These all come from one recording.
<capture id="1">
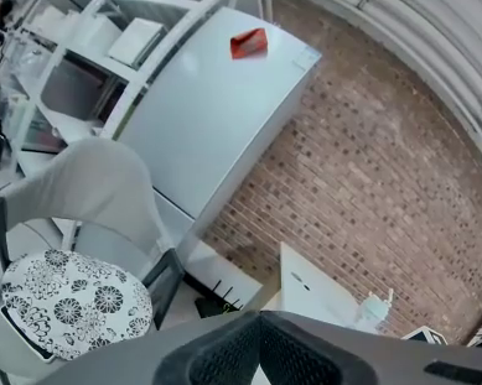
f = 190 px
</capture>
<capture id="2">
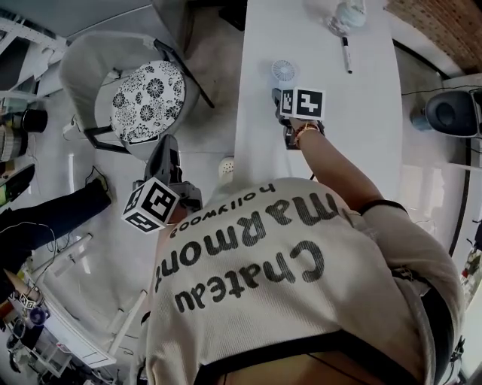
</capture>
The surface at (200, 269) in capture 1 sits 1344 mm from the camera.
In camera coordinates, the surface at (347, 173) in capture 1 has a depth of 1206 mm.
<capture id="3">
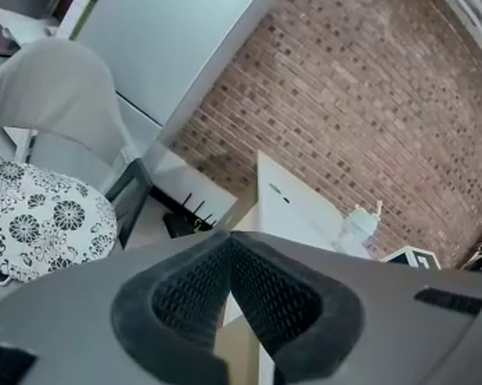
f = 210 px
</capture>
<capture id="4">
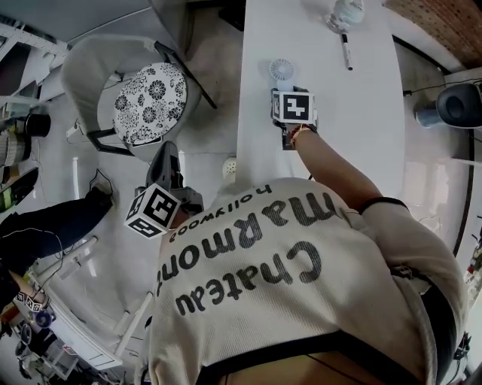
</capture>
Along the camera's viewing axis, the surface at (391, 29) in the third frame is 949 mm out.
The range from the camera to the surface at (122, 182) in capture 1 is 575 mm.
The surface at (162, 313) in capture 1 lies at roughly 474 mm from the camera.
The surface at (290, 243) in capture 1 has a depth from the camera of 1268 mm.
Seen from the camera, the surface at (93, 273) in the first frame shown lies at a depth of 472 mm.
